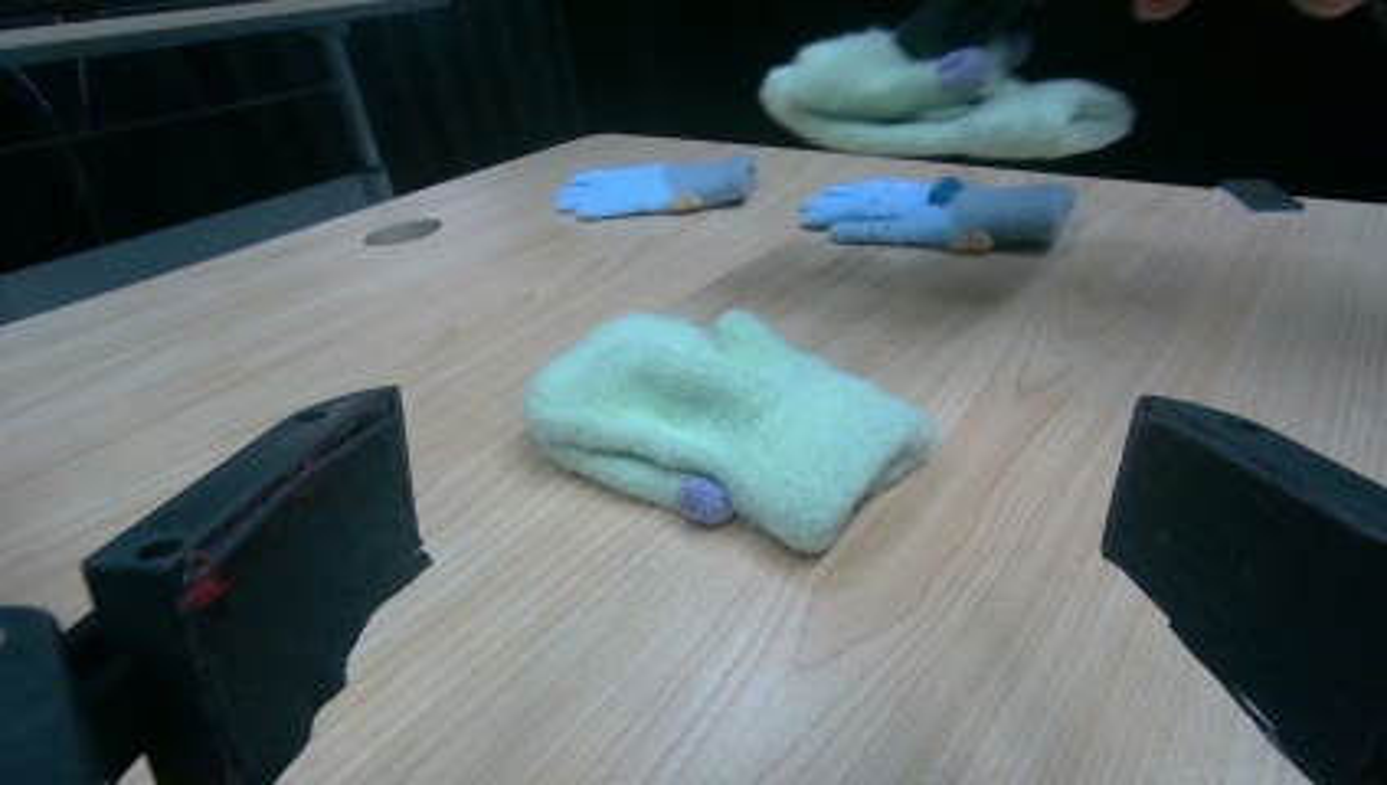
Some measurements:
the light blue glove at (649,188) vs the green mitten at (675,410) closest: the green mitten
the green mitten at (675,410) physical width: 11.0 centimeters
